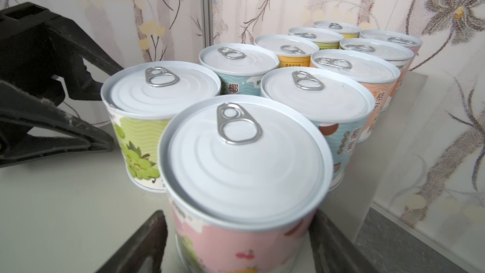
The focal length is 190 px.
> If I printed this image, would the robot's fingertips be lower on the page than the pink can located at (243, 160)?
yes
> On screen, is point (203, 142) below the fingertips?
no
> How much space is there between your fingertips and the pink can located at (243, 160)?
approx. 3.5cm
